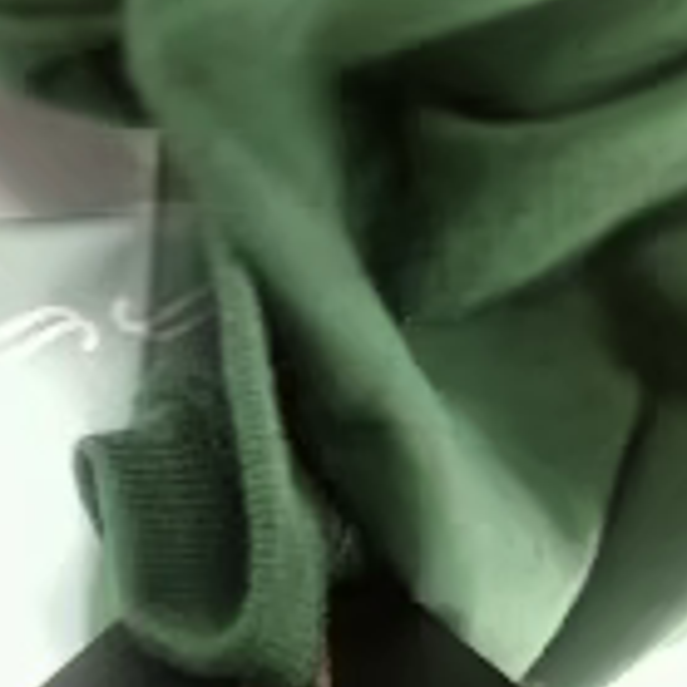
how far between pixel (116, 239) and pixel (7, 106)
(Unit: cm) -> 3.1 cm
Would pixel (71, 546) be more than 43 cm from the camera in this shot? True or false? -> false
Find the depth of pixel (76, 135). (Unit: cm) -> 18.2 cm
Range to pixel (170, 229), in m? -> 0.202 m
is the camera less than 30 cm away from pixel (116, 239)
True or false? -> true
